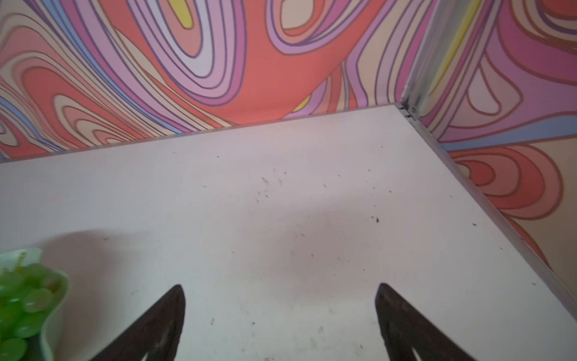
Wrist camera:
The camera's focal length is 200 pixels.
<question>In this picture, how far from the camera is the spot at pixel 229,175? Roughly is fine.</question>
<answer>0.38 meters from the camera.</answer>
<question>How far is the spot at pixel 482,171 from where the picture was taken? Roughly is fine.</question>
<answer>Its depth is about 0.35 meters.</answer>
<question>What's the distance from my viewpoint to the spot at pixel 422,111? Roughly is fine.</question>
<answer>The camera is 0.47 meters from the spot at pixel 422,111.</answer>
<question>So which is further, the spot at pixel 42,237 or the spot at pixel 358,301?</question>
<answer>The spot at pixel 42,237 is more distant.</answer>
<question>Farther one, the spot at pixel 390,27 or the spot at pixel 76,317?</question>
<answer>Looks like the spot at pixel 390,27.</answer>
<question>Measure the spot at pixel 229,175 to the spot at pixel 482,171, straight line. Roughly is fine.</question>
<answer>roughly 0.45 meters</answer>
